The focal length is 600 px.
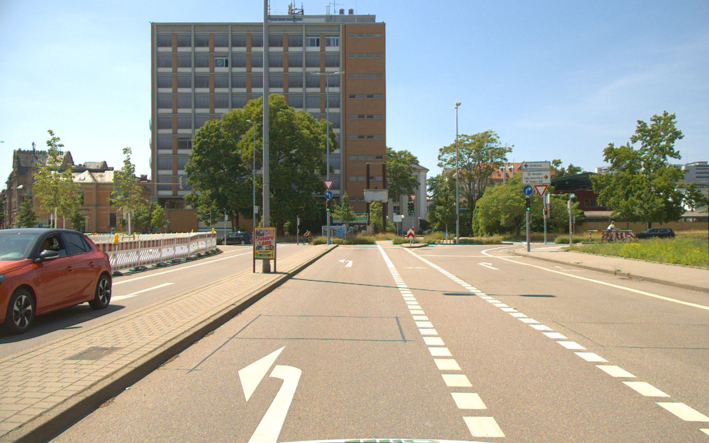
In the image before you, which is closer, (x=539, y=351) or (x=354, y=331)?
(x=539, y=351)

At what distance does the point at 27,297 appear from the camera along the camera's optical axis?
8.41 m

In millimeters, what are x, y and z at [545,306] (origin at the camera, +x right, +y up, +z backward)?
(3738, -1696, -12002)

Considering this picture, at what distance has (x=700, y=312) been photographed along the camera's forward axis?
451 inches

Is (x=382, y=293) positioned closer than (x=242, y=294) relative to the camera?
No

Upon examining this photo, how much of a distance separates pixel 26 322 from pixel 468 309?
7429 mm

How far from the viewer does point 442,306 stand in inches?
462

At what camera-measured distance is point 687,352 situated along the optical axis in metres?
7.62

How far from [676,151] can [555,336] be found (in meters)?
74.6

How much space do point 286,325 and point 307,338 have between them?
1184mm

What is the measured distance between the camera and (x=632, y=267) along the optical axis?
22.1 m

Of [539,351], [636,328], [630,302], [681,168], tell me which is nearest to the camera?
[539,351]

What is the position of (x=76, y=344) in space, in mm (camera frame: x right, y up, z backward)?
(-3300, -1408, -6945)

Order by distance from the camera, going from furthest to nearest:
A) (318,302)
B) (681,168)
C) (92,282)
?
(681,168)
(318,302)
(92,282)

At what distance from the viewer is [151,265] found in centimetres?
2329

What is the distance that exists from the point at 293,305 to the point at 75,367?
6.05 meters

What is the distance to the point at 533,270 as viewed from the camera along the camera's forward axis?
22168mm

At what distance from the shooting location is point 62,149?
28.5 meters

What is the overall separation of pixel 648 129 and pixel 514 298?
239ft

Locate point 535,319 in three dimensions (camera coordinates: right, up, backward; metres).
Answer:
(2.98, -1.64, -10.14)

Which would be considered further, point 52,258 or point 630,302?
point 630,302

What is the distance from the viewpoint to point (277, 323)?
31.2ft

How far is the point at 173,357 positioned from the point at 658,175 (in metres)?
78.9
